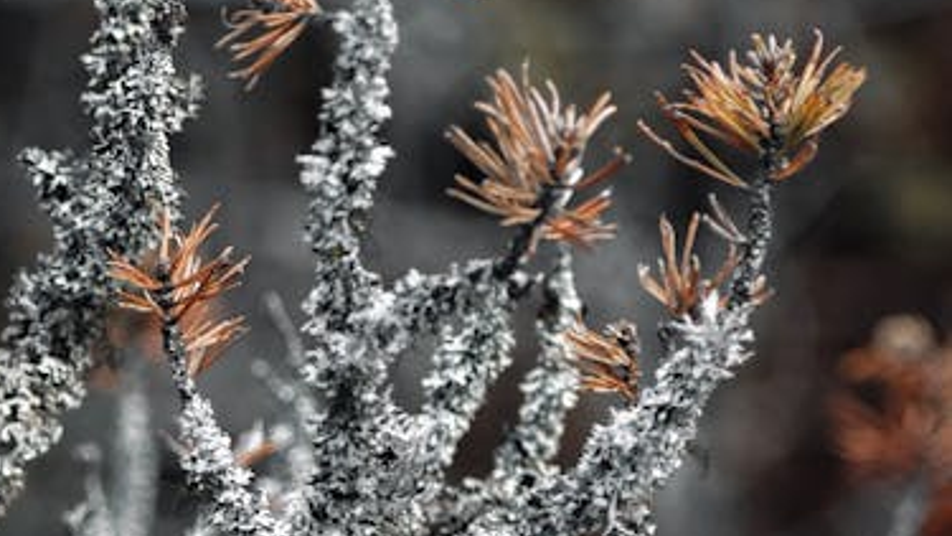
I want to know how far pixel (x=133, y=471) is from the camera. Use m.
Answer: 0.696
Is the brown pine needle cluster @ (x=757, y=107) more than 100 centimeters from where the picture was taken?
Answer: No
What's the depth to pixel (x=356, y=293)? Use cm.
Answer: 54.5
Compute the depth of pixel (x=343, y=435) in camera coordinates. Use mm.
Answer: 549
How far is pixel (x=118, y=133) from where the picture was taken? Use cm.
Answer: 56.8
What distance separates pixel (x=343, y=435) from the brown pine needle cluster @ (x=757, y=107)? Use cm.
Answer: 10.0
